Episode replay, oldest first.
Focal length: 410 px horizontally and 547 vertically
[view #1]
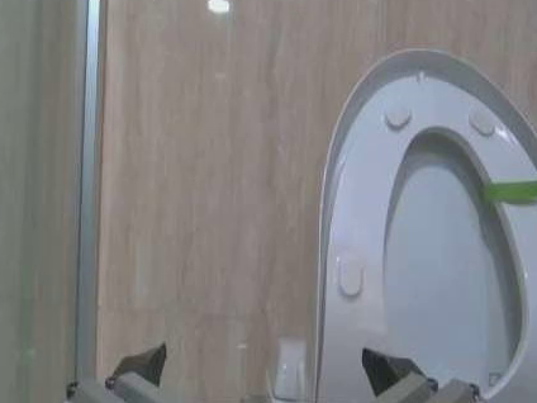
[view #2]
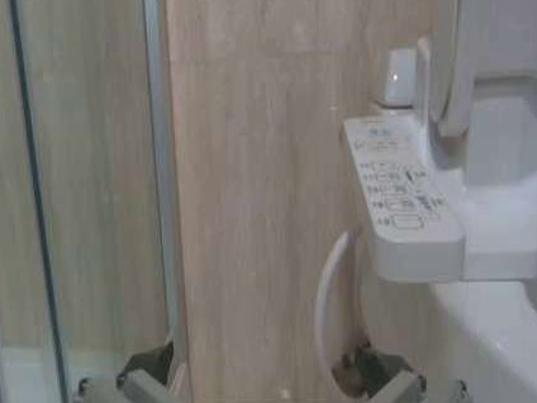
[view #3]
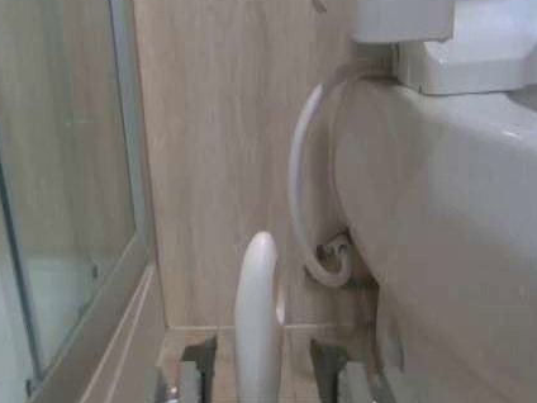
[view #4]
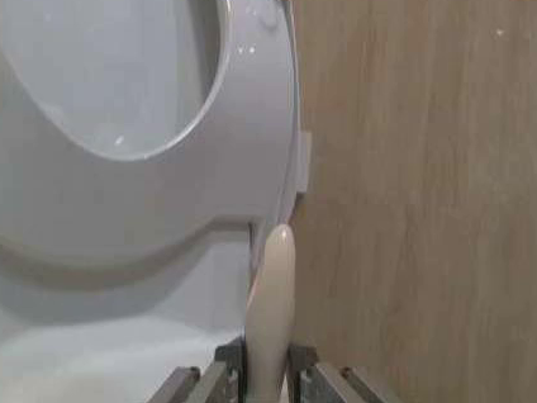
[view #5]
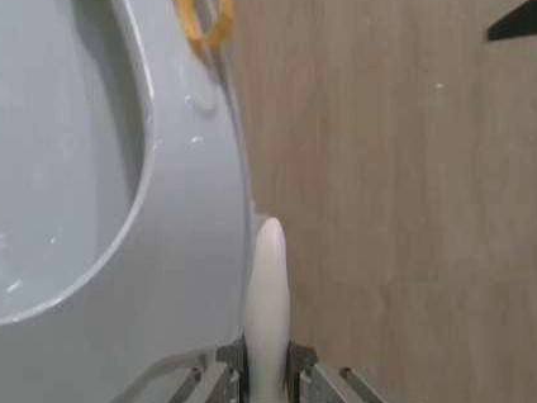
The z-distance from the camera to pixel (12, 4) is 308 mm.
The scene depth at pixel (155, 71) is 302 mm.
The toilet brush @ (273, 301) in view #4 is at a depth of 179 mm.
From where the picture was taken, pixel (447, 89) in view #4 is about 656 mm away.
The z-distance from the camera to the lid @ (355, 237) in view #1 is 578 mm.
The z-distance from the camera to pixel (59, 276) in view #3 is 567 mm.
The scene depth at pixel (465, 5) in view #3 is 374 mm.
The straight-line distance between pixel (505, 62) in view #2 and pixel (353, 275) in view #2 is 444 mm.
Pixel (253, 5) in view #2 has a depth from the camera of 744 mm.
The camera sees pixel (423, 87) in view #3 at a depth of 371 mm.
